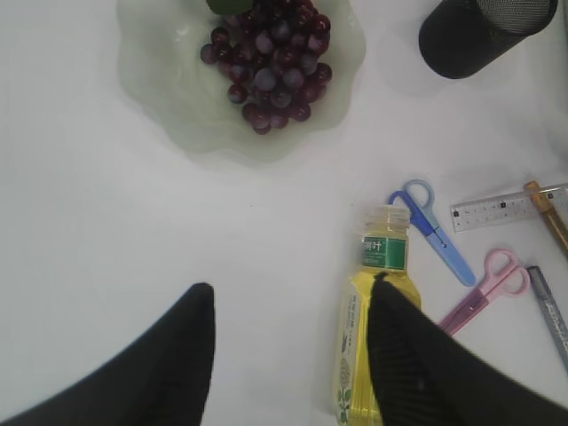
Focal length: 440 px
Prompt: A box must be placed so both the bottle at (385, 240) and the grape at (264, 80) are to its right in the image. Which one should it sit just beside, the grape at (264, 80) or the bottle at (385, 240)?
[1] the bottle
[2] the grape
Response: [2] the grape

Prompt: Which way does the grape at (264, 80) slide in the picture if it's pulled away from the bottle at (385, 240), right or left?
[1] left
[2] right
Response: [1] left

